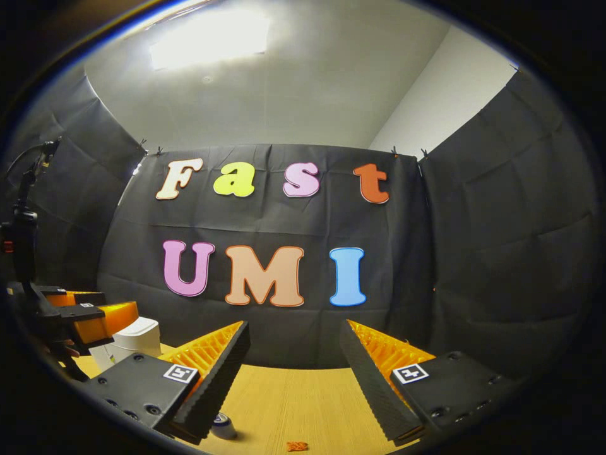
In this image, the depth of the surface at x=273, y=128 is roughly 218 centimeters.
Measured from the camera, the surface at x=384, y=153 sits behind the surface at x=403, y=288 by 34 centimeters.
Depth comparison of the surface at x=336, y=199 and the surface at x=377, y=284: the farther is the surface at x=336, y=199.
The segment joining the surface at x=336, y=199 and the surface at x=273, y=128 has a length of 169 centimeters.
In this image, the depth of the surface at x=141, y=302 is roughly 73 centimeters.
